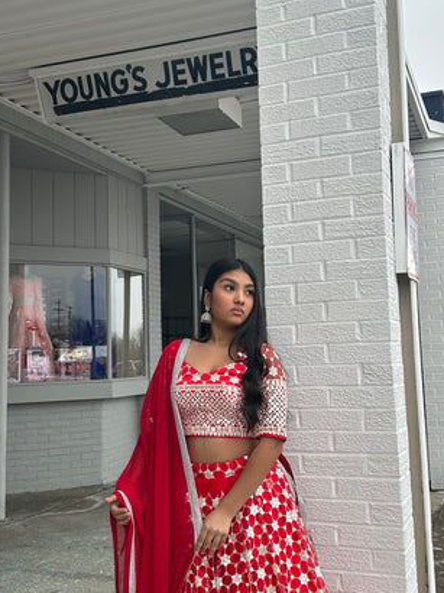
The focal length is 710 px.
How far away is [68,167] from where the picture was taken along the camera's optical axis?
787cm

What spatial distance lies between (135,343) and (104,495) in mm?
1976

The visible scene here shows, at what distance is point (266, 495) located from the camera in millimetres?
2176

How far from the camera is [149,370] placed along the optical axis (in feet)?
29.0

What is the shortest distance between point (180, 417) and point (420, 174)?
6126 mm

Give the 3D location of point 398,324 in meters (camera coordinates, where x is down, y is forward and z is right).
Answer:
(0.10, 2.53, 0.63)

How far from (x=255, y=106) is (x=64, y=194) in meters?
2.66

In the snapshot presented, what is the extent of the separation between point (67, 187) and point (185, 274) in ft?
10.9

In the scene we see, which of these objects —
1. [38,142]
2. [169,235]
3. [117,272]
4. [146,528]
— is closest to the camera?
[146,528]

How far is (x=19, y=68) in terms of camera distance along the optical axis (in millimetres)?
5795

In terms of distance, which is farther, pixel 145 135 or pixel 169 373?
pixel 145 135

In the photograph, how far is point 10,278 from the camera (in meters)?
7.77

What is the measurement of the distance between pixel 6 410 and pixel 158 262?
290 cm

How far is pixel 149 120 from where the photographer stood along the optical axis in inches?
270

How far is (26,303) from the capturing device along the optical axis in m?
7.82

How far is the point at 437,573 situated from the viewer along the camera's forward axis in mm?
4507

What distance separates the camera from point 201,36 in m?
5.23

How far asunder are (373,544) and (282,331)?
2.48ft

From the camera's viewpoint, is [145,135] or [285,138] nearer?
[285,138]

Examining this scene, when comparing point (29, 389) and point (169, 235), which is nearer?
point (29, 389)

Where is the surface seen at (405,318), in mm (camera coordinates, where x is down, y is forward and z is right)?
(83, 2658, 688)

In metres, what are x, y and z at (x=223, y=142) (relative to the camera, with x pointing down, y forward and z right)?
(-1.63, 7.53, 0.02)

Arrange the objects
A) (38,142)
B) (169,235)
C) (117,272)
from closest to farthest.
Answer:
(38,142) → (117,272) → (169,235)
